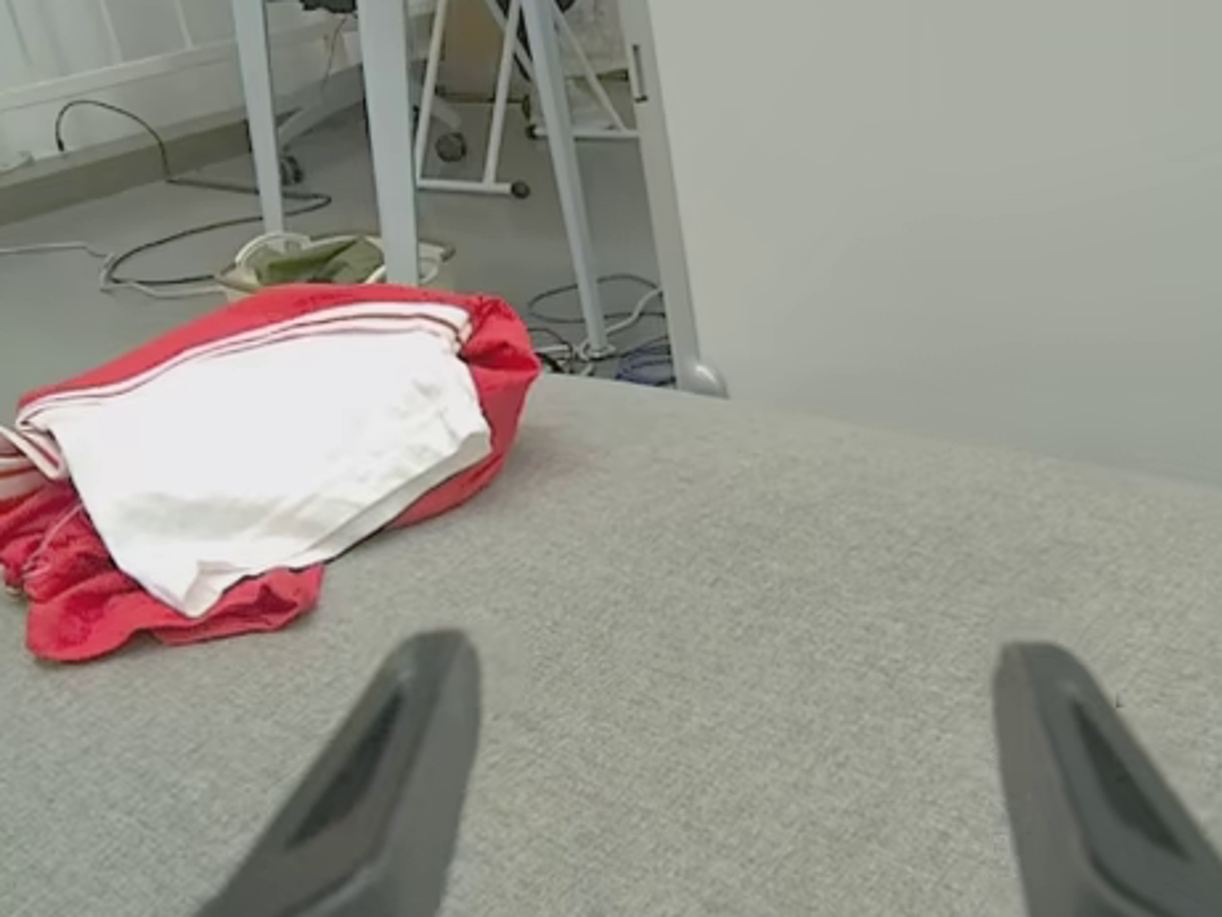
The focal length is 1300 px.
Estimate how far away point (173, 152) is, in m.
2.982
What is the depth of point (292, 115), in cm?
282.2
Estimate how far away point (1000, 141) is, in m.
0.664
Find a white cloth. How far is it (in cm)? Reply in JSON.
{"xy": [250, 457], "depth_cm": 43.6}
